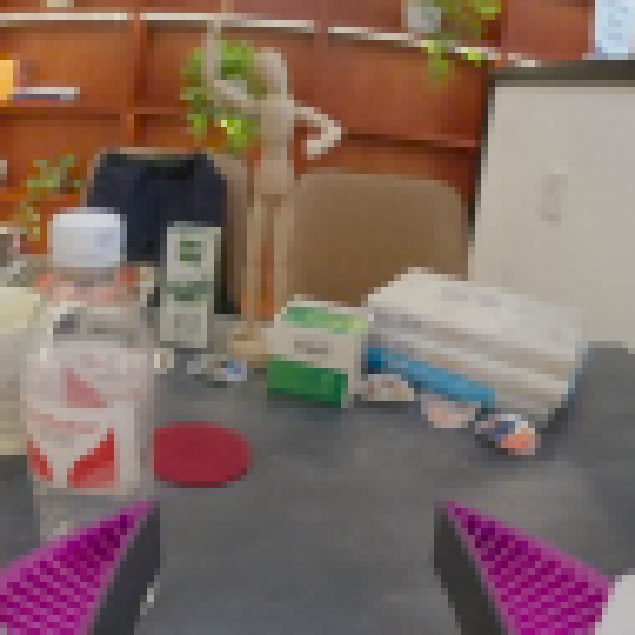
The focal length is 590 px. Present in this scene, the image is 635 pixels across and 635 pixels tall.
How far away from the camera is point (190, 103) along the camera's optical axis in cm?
221.1

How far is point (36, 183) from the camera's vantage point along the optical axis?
2375 mm

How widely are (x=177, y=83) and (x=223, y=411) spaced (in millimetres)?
2240

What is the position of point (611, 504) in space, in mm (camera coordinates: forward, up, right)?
(416, -155, 240)

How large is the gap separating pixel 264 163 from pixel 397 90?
81.86 inches

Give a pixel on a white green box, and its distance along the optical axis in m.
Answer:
(190,277), 0.606 m

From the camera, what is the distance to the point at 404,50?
7.749 feet

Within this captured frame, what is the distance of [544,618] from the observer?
0.297 ft

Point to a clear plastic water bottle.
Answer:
(90, 377)

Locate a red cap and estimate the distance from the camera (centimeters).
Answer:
(203, 457), 44.4 centimeters

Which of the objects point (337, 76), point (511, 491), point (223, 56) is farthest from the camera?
point (337, 76)

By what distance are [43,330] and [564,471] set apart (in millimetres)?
427

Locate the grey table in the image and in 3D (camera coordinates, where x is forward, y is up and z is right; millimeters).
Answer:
(277,538), at (370, -147, -25)

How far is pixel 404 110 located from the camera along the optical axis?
2458 millimetres

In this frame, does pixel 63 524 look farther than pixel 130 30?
No

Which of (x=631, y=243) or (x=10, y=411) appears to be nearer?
(x=10, y=411)

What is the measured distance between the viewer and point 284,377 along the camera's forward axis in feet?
1.837

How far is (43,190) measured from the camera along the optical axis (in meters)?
2.392

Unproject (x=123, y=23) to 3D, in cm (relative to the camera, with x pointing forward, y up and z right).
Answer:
(228.5, 131.3, -86.3)

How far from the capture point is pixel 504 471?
464 millimetres

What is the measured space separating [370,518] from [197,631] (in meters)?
0.157
